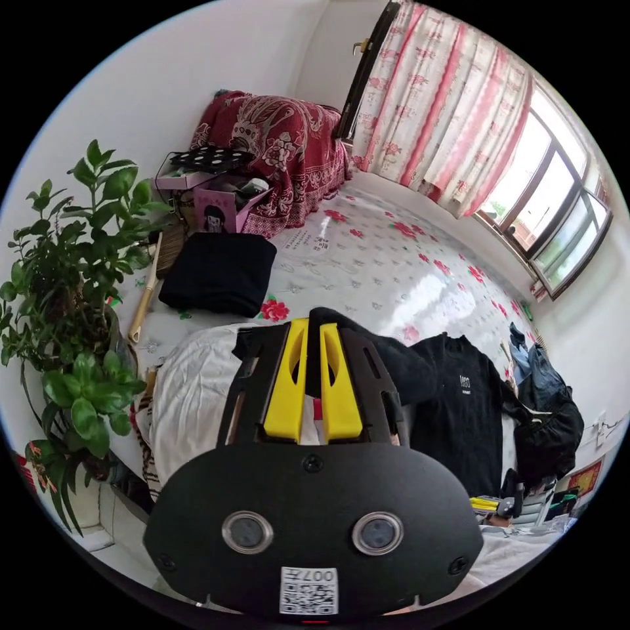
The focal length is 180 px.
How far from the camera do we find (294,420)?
64 millimetres

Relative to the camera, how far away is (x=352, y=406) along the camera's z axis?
0.069 metres

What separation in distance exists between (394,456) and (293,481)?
3.2 centimetres

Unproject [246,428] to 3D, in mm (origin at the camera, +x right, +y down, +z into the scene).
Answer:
(-26, 40, 59)

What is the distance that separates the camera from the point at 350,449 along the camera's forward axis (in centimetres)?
5.0

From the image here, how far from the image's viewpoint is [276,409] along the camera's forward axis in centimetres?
6.7

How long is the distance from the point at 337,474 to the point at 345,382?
1.61 inches

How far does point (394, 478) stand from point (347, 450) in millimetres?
18

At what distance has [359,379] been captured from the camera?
0.261 ft

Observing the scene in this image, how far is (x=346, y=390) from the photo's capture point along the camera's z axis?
7.6 centimetres

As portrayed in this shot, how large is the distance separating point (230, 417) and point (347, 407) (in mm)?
47

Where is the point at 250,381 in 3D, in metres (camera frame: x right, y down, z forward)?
(-0.030, 0.027, 0.076)

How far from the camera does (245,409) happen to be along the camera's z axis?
65 mm

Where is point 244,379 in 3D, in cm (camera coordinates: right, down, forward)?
(-3.3, 2.6, 7.7)

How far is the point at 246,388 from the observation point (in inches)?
2.88

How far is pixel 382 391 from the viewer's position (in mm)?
75
